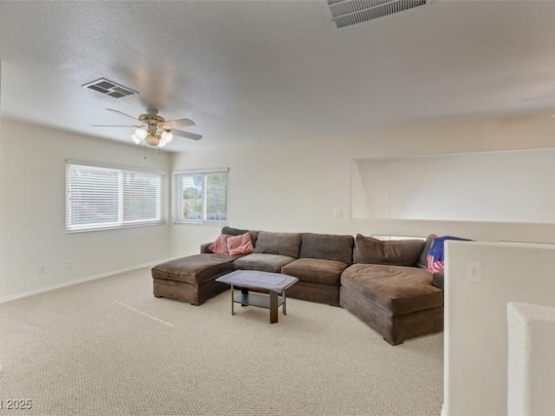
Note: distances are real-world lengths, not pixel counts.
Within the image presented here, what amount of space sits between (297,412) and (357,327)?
136 cm

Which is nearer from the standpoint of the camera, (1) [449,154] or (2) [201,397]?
(2) [201,397]

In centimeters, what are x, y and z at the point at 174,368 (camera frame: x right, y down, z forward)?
(-83, 130, 215)

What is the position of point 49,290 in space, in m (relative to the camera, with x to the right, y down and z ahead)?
(-3.35, 1.22, 3.99)

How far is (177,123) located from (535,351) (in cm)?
309

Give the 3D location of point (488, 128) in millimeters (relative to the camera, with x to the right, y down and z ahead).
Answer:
(2830, -1072, 3362)

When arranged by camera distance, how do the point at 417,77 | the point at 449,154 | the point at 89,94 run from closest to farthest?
1. the point at 417,77
2. the point at 89,94
3. the point at 449,154

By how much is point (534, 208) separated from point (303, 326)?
369cm

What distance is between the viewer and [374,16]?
4.93ft

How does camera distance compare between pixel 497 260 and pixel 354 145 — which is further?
pixel 354 145

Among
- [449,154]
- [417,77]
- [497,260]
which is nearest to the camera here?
[497,260]

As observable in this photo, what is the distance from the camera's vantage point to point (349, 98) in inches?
109

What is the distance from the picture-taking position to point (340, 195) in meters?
4.32

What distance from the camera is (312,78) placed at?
2.31 meters

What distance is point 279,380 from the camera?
6.51ft

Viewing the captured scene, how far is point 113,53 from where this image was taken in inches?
77.2

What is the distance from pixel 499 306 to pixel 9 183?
542cm

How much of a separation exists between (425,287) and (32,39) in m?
3.86

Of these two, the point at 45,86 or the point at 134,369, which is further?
the point at 45,86

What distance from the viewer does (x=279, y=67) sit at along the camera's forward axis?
213 centimetres

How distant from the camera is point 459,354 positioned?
151 cm

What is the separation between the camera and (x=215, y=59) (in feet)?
6.67

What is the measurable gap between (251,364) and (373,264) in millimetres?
2201
